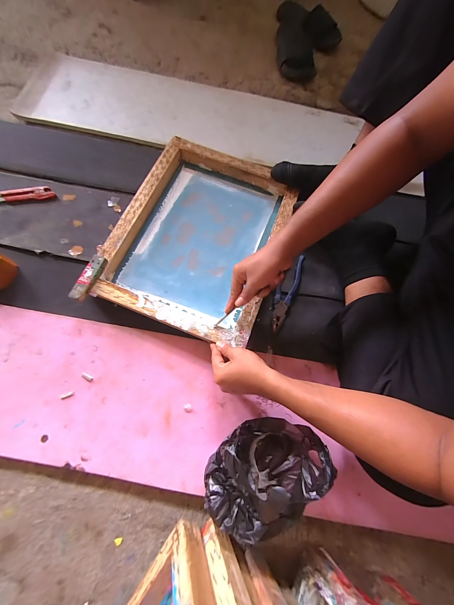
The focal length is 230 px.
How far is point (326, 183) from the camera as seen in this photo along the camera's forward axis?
35.4cm

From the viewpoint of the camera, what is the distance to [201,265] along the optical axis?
0.541 m

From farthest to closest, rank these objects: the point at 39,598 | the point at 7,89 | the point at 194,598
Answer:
the point at 7,89 → the point at 39,598 → the point at 194,598

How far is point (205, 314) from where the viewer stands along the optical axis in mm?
496

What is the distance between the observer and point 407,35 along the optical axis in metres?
0.356

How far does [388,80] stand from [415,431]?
55.1 centimetres

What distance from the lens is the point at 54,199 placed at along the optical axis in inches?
22.62

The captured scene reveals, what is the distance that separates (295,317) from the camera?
0.516 metres

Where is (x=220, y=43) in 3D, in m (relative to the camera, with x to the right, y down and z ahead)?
(-0.021, -0.885, 0.772)

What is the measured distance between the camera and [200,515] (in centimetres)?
42.1

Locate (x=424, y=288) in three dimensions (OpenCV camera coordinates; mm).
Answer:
(396, -29, 453)

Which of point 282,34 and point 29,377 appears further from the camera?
point 282,34

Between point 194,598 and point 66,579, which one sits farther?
point 66,579

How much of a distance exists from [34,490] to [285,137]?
1.024 metres

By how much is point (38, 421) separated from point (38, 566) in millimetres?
228

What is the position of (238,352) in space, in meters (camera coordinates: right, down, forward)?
(0.021, 0.089, 0.404)

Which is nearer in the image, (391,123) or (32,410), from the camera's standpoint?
(391,123)

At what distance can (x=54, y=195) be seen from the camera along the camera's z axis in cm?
57.2

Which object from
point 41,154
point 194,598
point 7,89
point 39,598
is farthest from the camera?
point 7,89

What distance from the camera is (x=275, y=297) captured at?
512 millimetres

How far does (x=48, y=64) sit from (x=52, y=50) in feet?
0.211

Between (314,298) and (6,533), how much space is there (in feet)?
2.392

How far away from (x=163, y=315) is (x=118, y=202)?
1.113ft
